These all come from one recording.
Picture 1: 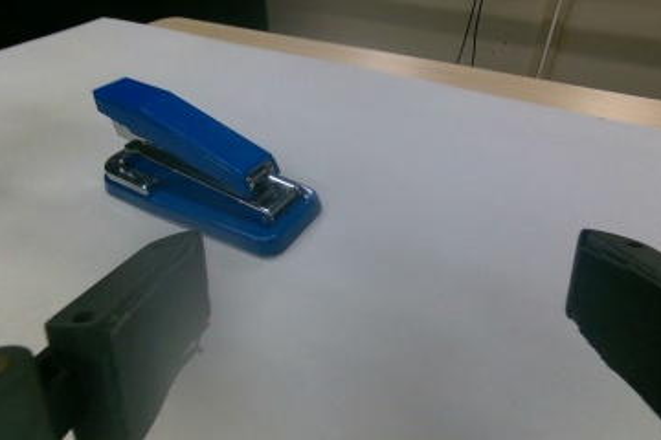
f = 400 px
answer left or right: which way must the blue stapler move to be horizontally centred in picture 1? Right.
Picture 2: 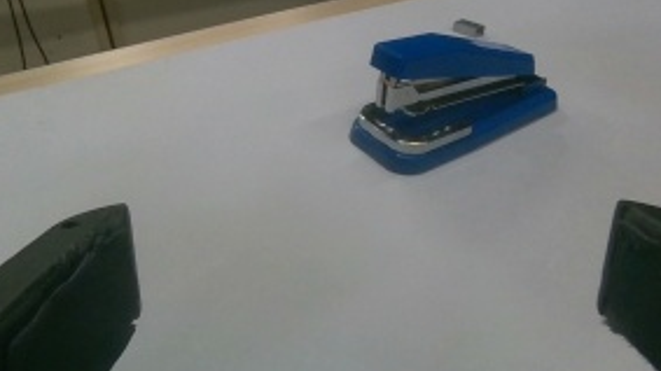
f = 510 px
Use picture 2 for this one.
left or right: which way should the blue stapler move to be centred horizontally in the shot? Left.
